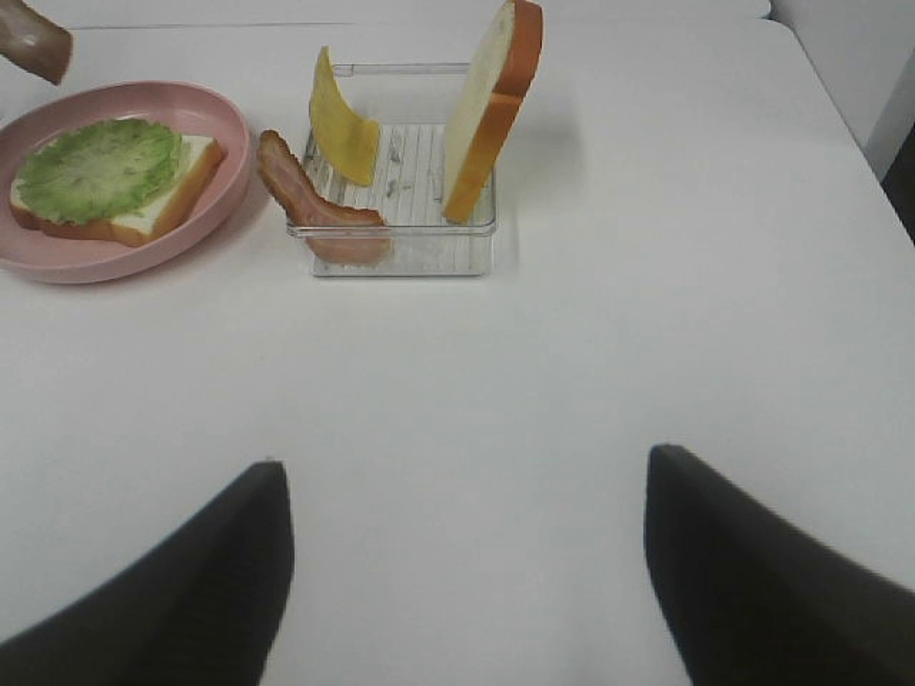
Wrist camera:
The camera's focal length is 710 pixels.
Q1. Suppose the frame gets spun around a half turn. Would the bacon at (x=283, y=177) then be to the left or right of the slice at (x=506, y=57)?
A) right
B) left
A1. A

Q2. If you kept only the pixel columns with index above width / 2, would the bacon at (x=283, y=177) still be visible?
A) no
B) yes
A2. A

